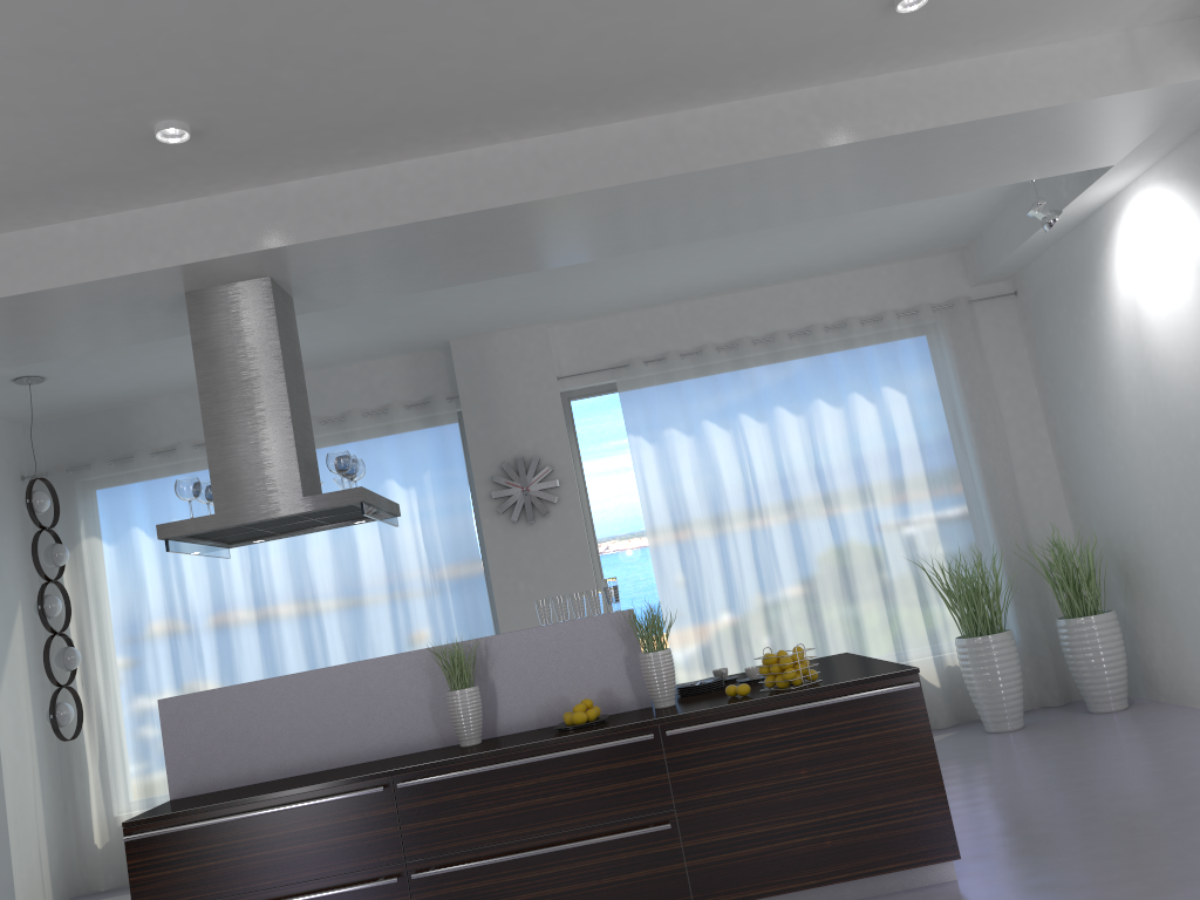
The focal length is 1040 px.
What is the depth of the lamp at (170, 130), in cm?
411.7
